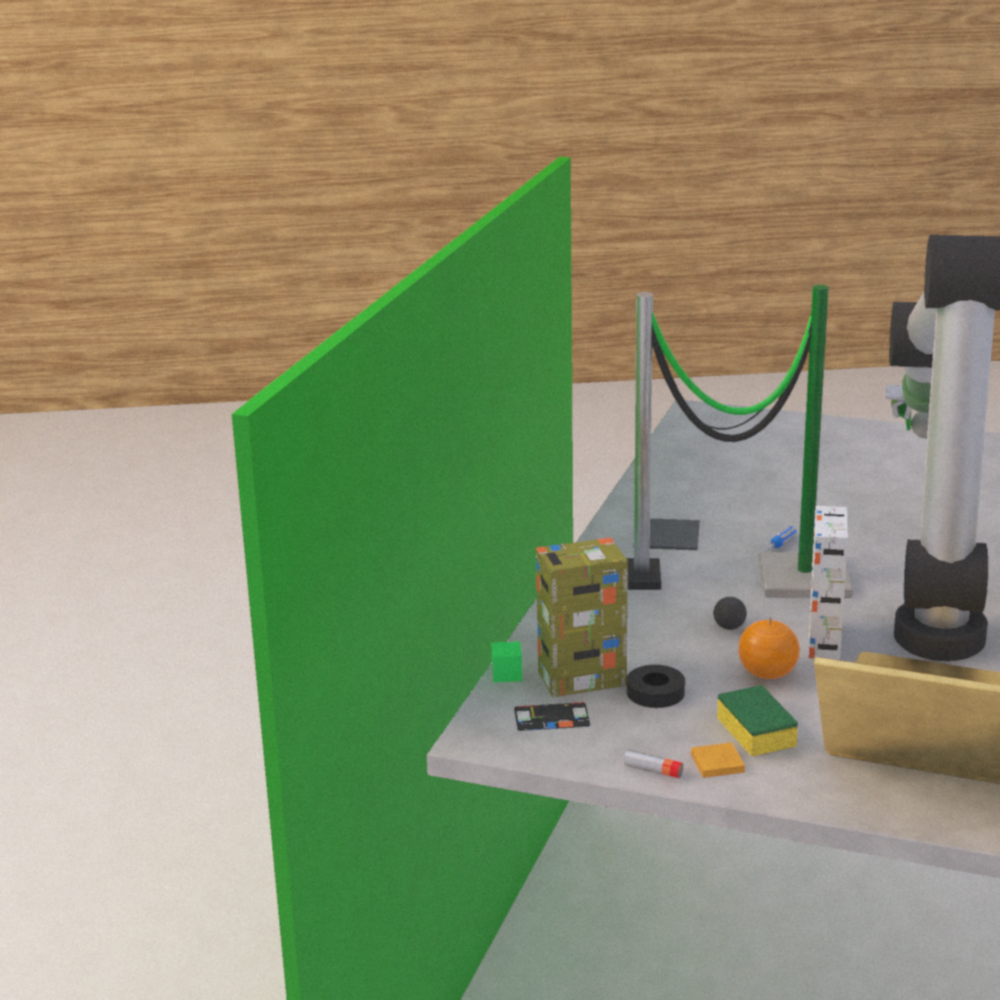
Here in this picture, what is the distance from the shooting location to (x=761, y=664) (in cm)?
212.0

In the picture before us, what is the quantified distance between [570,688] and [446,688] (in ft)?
1.733

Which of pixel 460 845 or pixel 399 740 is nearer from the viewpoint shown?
pixel 399 740

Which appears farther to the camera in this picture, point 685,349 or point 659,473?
point 685,349

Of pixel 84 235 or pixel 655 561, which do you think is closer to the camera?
pixel 655 561

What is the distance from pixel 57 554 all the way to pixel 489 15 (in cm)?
188.7

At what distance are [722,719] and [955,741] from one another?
0.284 metres

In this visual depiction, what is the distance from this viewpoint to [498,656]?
2147mm

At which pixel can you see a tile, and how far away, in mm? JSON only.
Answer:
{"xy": [717, 760], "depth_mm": 1977}

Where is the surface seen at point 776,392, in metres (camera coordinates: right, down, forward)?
(0.354, -0.138, 2.271)

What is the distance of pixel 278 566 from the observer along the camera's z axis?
2.021 m

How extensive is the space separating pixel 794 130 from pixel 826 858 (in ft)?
8.449

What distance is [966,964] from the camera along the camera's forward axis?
2.929 m

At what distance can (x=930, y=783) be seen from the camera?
76.53 inches

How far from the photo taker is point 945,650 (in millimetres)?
2171

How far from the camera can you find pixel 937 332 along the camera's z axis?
2.096 metres

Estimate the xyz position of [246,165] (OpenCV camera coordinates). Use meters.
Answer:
(-0.717, -0.946, 5.008)

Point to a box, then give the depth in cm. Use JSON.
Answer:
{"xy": [828, 582], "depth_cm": 214.7}

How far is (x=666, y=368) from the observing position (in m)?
2.265
